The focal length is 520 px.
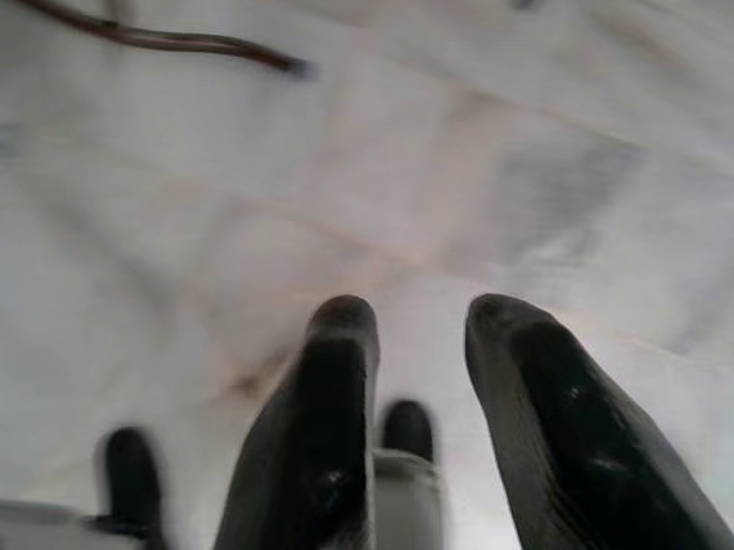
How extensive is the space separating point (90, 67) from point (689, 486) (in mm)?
959

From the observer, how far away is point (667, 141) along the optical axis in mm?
743

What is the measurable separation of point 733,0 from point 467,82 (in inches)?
17.33

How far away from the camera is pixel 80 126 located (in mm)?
801

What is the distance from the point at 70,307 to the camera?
0.740 metres

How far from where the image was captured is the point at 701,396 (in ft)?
2.045

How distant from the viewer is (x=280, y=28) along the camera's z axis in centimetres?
80.1

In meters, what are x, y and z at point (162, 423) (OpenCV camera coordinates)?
(-0.259, 0.188, 0.659)

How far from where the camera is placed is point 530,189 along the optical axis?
0.702m

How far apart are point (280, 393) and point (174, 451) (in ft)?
2.141

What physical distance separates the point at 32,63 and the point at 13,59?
3.3 centimetres

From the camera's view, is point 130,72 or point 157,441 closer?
point 157,441

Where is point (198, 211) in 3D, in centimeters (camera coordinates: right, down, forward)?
(-24.4, -9.2, 75.5)

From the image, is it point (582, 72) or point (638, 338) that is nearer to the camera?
point (638, 338)

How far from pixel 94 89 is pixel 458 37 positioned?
56.8 cm

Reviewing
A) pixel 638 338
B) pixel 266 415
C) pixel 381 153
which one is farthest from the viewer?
pixel 381 153

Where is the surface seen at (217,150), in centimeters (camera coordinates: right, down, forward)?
(-22.1, -18.4, 77.3)

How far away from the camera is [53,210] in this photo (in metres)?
0.778

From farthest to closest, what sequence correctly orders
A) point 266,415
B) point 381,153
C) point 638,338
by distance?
point 381,153
point 638,338
point 266,415

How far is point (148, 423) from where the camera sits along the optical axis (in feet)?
2.173

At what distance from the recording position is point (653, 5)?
799mm

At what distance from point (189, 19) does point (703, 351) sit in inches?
34.25

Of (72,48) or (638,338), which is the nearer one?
(638,338)
